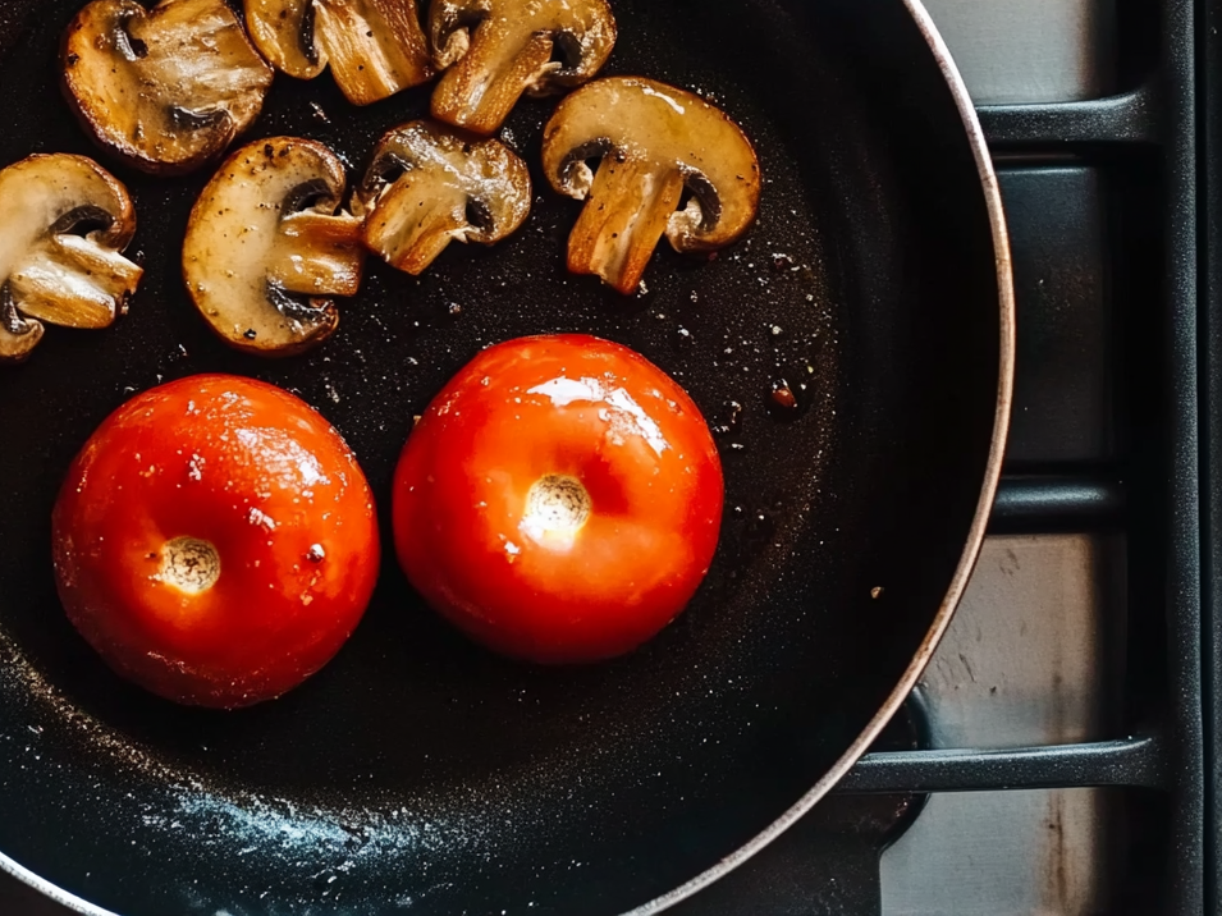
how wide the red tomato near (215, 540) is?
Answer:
0.067 m
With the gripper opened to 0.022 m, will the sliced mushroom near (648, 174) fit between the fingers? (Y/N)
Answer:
N
